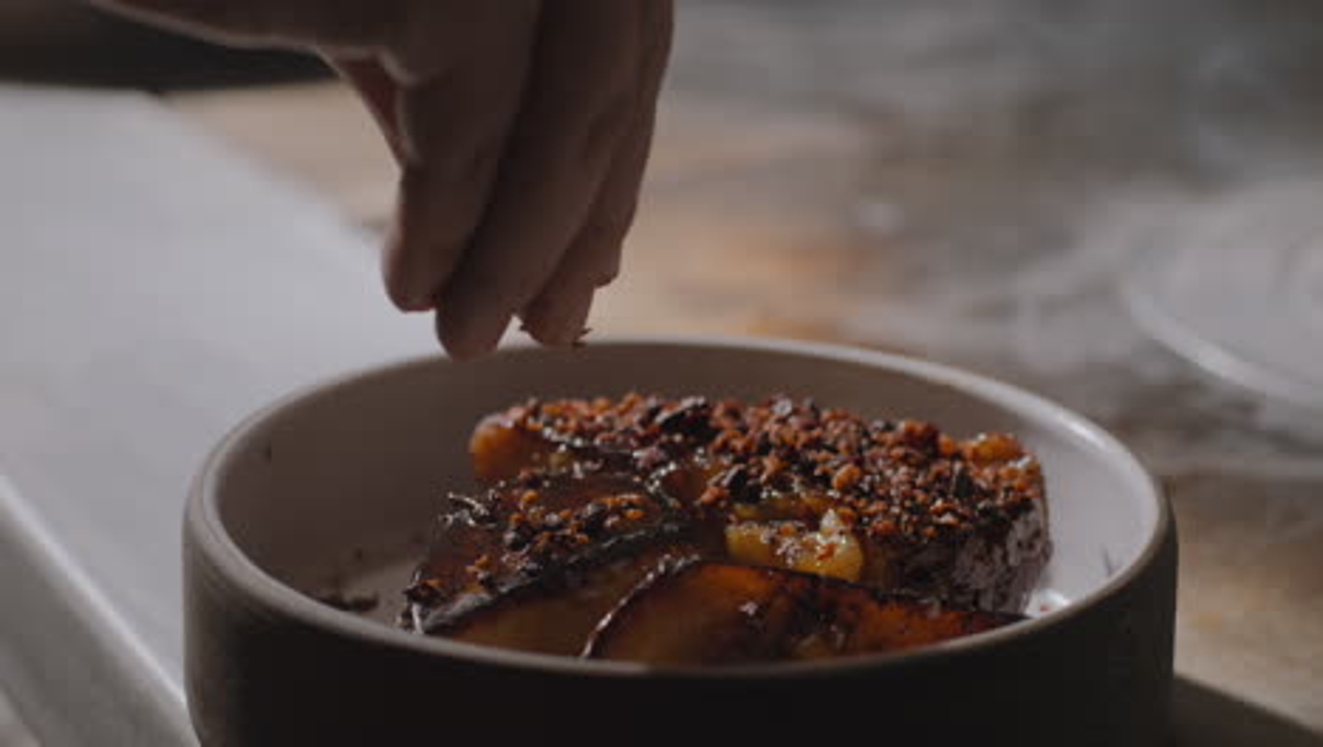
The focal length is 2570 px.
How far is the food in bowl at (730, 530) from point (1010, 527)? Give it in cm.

5.2 centimeters

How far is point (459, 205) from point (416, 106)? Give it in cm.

1.8 centimeters

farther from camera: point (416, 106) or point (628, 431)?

point (628, 431)

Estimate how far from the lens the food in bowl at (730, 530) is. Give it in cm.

43.9 centimeters

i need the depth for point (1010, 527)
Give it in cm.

45.4 centimeters

